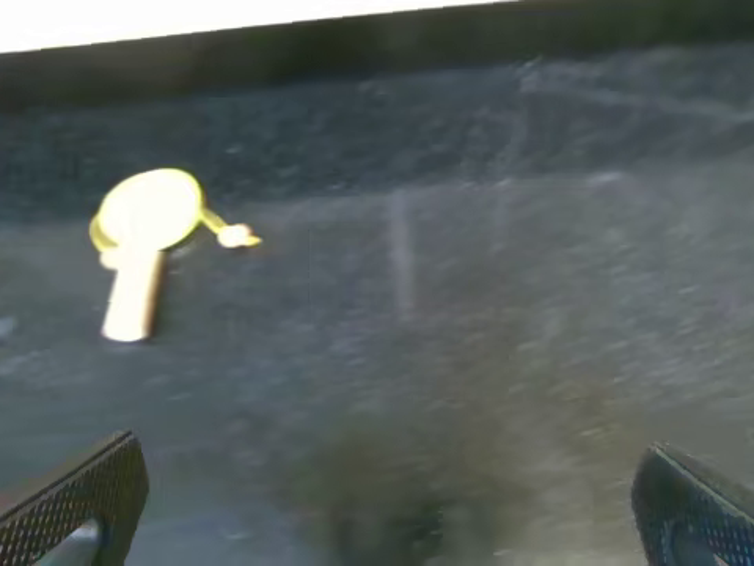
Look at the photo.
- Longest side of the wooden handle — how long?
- 4.6 centimeters
